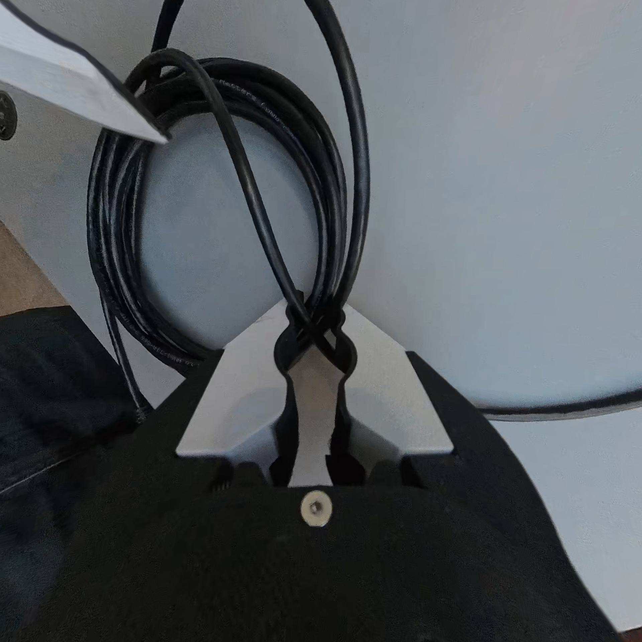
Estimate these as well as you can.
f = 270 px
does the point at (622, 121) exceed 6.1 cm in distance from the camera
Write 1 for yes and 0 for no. 1
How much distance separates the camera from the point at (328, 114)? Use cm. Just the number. 14
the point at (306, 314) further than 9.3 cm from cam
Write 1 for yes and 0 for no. 1
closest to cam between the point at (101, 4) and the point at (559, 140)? point at (559, 140)
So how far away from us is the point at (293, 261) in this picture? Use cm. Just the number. 16
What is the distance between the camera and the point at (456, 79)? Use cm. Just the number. 12
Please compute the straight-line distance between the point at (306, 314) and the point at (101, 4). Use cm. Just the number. 24
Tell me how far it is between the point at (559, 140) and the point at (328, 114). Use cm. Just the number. 11
